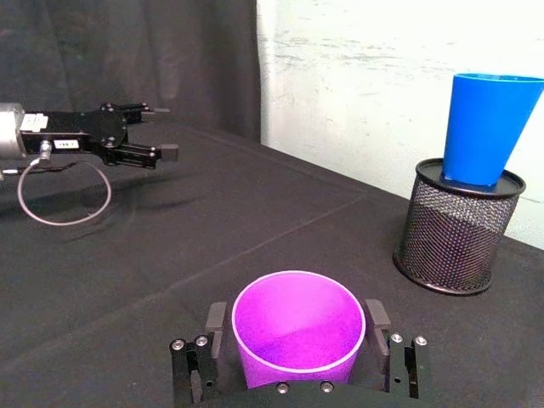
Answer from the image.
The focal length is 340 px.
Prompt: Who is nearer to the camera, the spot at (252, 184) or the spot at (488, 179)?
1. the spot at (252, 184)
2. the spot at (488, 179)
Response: 2.

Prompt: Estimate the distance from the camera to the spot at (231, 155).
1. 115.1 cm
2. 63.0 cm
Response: 2.

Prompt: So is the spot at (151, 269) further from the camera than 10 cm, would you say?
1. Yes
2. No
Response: 1.

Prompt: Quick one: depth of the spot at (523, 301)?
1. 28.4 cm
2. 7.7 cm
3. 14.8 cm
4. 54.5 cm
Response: 1.

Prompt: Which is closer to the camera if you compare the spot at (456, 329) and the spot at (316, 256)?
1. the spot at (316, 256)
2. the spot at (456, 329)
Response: 2.

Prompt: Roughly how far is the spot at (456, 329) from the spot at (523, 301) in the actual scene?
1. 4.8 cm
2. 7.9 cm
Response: 2.

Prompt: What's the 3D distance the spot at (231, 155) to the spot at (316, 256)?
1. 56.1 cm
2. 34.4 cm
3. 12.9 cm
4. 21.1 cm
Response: 2.

